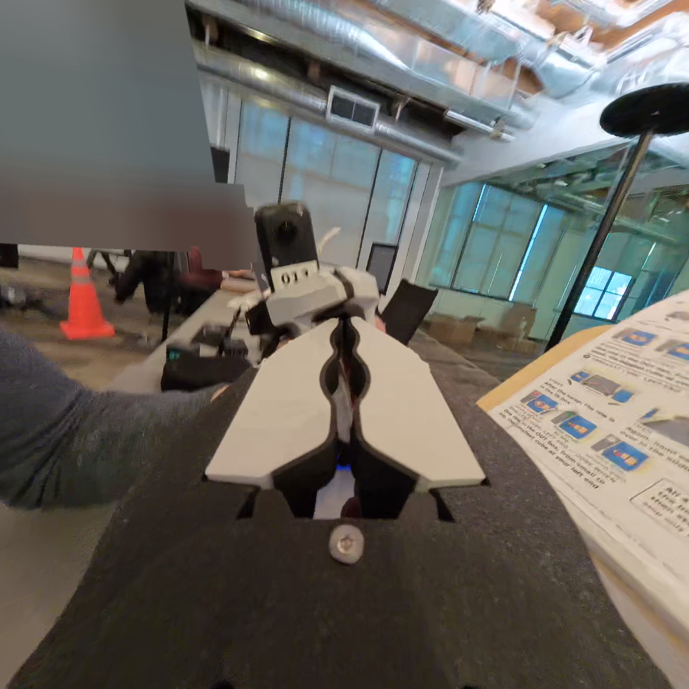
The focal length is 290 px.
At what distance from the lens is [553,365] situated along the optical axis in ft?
1.190

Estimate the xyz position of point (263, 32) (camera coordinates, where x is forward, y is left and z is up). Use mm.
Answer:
(2614, 732, 2824)

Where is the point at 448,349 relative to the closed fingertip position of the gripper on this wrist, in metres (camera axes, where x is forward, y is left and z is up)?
(4.322, -1.610, -0.085)

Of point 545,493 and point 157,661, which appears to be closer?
point 157,661

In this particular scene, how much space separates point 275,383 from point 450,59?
3944mm

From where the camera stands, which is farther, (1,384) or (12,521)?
(12,521)

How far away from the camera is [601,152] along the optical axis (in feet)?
10.790

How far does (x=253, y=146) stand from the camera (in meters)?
4.447

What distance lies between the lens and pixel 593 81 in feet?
7.937

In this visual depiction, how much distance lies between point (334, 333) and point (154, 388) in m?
0.612

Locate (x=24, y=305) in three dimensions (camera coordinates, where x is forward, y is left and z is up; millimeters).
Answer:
(2624, 2901, 357)

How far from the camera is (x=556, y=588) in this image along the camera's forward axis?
4.5 centimetres

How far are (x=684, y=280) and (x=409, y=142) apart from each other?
13.615 feet

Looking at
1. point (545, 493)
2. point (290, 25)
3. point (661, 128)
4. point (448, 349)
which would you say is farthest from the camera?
point (448, 349)

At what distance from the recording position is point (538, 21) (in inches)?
80.51

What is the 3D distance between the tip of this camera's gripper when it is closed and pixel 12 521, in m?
0.431

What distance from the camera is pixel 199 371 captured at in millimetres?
606

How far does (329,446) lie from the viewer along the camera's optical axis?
0.069 m

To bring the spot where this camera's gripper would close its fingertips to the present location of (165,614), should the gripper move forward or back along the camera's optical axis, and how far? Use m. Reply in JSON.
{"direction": "back", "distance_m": 0.102}

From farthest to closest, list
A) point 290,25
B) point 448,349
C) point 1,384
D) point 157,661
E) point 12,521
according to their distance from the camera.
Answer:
point 448,349 > point 290,25 > point 12,521 > point 1,384 > point 157,661

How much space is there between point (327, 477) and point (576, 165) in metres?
5.238

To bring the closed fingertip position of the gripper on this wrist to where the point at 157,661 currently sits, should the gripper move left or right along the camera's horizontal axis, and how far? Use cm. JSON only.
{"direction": "left", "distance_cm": 2.5}

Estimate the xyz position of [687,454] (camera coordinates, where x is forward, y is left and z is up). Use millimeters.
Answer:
(232, -275, -88)

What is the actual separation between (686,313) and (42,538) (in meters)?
0.736

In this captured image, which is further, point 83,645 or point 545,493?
point 545,493

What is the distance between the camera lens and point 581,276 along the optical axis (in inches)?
58.75

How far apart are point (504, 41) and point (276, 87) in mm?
2681
